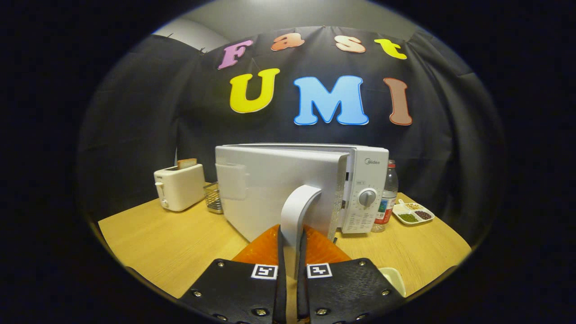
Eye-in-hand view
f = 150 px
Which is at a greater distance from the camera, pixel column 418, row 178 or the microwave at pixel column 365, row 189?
pixel column 418, row 178
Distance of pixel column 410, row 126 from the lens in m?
0.518 metres
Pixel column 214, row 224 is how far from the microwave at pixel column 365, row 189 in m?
0.418 metres
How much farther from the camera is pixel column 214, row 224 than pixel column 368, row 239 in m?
0.081 metres
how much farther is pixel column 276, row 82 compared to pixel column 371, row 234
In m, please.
0.338 metres
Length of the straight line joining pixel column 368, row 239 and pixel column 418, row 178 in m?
0.536 metres
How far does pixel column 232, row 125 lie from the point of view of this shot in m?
0.723 metres
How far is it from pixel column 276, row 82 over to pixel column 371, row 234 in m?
0.838 metres
